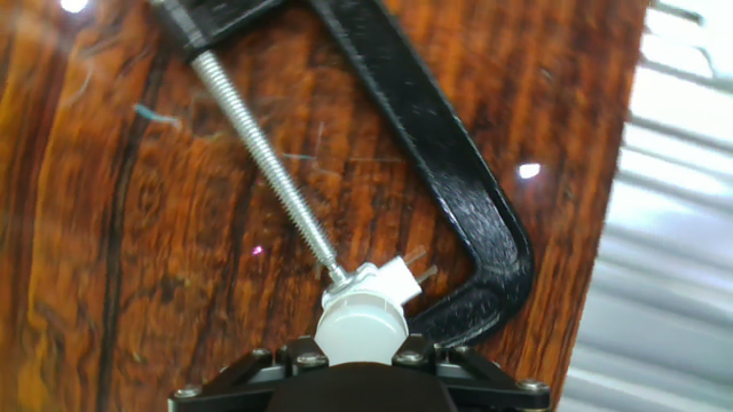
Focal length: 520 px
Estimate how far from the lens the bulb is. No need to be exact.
approx. 22 centimeters
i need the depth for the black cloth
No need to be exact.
I can't spot any black cloth.
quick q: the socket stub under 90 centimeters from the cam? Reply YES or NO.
YES
